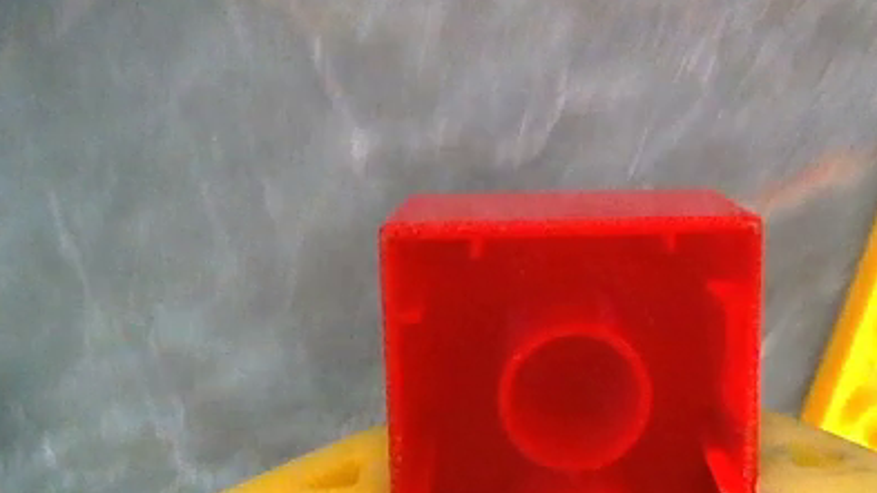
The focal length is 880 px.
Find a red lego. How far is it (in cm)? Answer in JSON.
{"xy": [574, 333], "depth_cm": 7.1}
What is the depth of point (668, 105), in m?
0.158
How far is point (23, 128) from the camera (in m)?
0.146
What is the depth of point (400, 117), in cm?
15.3
